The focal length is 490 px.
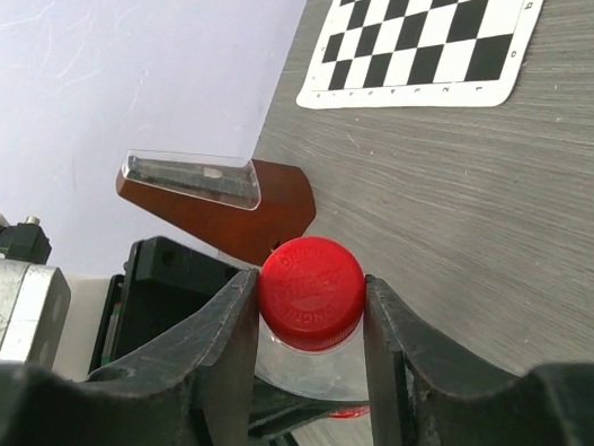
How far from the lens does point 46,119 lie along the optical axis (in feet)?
2.239

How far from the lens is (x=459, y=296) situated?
13.61 inches

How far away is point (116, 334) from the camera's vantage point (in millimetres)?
213

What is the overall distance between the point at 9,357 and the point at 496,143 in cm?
32.2

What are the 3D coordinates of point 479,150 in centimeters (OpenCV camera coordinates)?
(13.9, -5.5, 36.3)

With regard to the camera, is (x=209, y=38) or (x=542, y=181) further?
(x=209, y=38)

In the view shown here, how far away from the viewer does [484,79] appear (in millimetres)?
374

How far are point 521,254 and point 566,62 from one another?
131 mm

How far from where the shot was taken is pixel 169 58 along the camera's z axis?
2.366 feet

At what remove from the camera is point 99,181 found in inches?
28.83

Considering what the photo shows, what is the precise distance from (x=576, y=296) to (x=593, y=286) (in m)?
0.011

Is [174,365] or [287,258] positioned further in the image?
[287,258]

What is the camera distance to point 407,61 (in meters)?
0.463

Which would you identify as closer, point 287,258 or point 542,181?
point 287,258

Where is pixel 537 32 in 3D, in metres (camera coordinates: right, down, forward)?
(0.173, -0.137, 0.343)

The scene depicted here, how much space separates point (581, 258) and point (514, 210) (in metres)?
0.058

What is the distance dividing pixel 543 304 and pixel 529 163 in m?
0.096

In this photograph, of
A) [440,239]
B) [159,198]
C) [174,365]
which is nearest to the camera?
[174,365]

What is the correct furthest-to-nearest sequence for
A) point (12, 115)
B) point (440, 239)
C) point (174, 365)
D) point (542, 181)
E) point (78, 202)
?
point (78, 202) > point (12, 115) > point (440, 239) > point (542, 181) > point (174, 365)

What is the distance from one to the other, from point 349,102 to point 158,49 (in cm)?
33.2

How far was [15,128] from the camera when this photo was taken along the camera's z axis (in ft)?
2.199

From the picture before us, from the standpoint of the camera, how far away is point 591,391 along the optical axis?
3.1cm

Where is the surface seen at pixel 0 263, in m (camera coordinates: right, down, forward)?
(-0.105, 0.014, 0.176)
